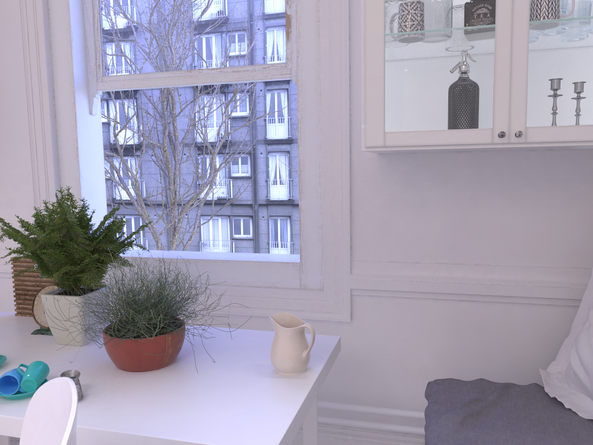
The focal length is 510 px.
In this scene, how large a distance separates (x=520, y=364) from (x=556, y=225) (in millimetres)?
516

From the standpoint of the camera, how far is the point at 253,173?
5.59 m

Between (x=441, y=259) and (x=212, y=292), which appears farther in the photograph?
(x=212, y=292)

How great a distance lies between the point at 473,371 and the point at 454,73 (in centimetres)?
110

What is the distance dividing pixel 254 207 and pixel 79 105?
3388 mm

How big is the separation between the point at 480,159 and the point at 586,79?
1.64ft

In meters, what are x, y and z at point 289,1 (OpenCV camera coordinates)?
(-0.03, -0.89, 2.08)

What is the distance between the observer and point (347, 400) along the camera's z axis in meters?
2.05

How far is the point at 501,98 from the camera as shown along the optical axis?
1.42 metres

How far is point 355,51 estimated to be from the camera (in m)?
1.90

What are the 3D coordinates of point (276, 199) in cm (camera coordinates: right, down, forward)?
(-22, -25, 555)

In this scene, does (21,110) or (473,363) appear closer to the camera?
(473,363)

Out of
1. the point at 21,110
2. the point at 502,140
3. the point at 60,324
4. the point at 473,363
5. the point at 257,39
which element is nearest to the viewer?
the point at 502,140

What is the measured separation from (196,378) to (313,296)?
728 millimetres

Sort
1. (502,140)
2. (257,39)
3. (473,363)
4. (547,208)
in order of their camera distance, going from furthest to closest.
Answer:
(257,39)
(473,363)
(547,208)
(502,140)

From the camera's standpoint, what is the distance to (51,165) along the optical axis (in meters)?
2.31

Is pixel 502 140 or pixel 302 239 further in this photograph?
pixel 302 239

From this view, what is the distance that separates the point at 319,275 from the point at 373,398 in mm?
526

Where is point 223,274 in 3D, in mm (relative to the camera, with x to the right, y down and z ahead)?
(-308, 222, 2176)

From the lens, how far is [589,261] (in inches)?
69.4

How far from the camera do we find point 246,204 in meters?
5.65

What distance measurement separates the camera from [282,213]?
555 centimetres

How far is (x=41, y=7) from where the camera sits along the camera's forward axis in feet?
7.32
